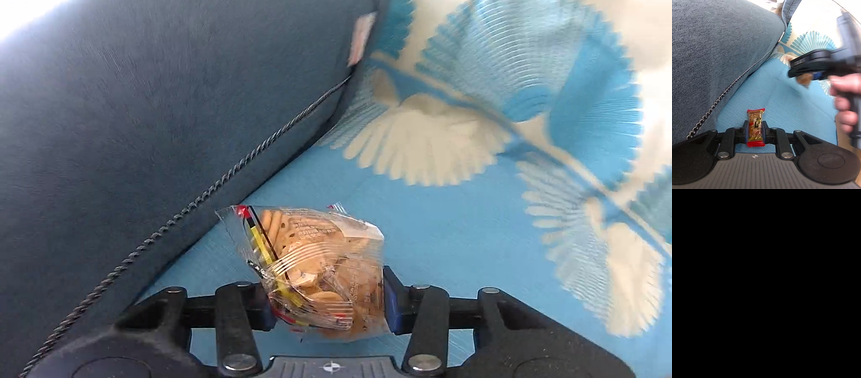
Does the small thin snack bar seen at column 755, row 127 lie beyond 10 inches of the camera? Write 1 for yes and 0 for no.

0

Does pixel column 745, row 30 lie beyond 3.1 inches of the camera? Write 1 for yes and 0 for no.

1

Does pixel column 773, row 7 lie beyond 12 inches of the camera? Write 1 for yes and 0 for no.

1

Does pixel column 783, row 49 lie beyond 9.5 inches of the camera? Write 1 for yes and 0 for no.

1

Does pixel column 752, row 85 lie beyond 6 inches of the camera? Write 1 for yes and 0 for no.

1

Does pixel column 735, row 7 lie beyond 8 inches of the camera? Write 1 for yes and 0 for no.

0

